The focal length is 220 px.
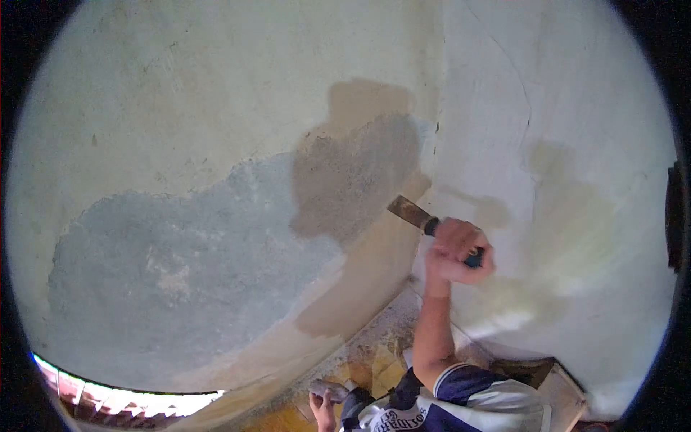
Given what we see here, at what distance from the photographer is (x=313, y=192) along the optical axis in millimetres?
309

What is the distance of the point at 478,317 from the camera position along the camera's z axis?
0.884m

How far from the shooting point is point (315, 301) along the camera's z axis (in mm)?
553

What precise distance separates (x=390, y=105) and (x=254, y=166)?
0.718 ft

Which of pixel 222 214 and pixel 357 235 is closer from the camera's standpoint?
pixel 222 214

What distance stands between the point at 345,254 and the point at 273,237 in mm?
228

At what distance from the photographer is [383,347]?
4.353 ft

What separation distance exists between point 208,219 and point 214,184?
43 millimetres

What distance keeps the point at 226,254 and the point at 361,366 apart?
4.704 ft

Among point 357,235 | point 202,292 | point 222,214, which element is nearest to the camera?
point 222,214

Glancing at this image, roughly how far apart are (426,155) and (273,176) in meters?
0.383

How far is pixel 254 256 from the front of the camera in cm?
29.8

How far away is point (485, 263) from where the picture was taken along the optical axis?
24.0 centimetres

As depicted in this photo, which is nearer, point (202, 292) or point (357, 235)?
point (202, 292)

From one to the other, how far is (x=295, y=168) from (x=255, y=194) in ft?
0.190

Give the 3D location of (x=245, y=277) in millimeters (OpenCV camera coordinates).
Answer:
(-156, 92, 309)

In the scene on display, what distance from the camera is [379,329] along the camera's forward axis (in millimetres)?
1373

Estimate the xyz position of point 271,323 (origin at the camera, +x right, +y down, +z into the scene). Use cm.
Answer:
(-17.3, 24.7, 45.2)

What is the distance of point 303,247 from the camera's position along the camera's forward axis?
37.3 cm

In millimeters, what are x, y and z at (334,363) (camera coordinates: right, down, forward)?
(-79, 1003, 1275)

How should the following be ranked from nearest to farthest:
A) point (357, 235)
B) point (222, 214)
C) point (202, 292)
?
point (222, 214) < point (202, 292) < point (357, 235)

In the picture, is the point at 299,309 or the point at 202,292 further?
the point at 299,309

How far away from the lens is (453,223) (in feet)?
0.909
